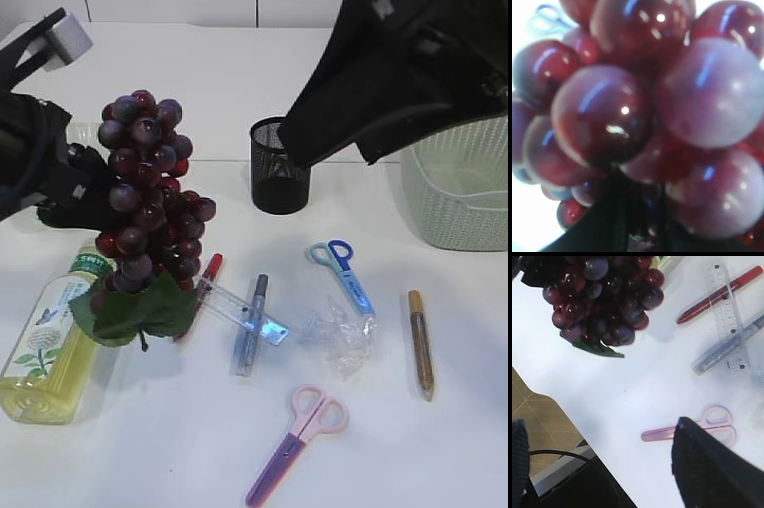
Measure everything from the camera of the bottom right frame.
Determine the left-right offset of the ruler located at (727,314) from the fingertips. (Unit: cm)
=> 18.3 cm to the right
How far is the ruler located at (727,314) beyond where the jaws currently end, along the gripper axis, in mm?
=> approximately 284 mm
